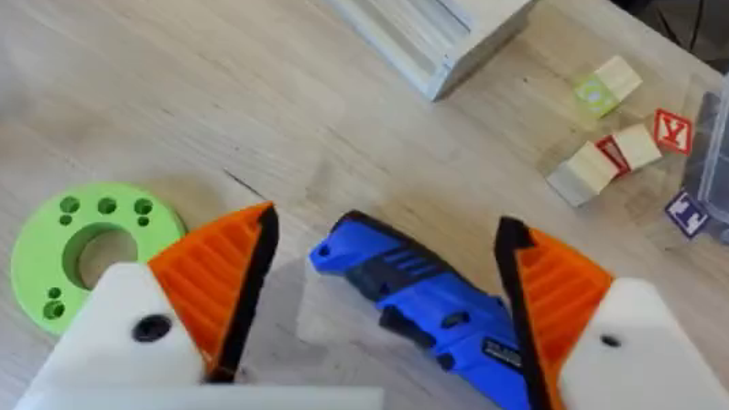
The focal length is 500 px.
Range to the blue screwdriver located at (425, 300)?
282 millimeters from the camera.
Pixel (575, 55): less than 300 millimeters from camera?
no
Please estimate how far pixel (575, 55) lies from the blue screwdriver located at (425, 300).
That's roughly 257 millimeters.
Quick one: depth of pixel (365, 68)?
367 millimeters.
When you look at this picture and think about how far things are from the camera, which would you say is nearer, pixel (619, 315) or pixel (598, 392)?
pixel (598, 392)
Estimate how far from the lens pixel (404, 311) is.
I'd estimate 285 millimeters.
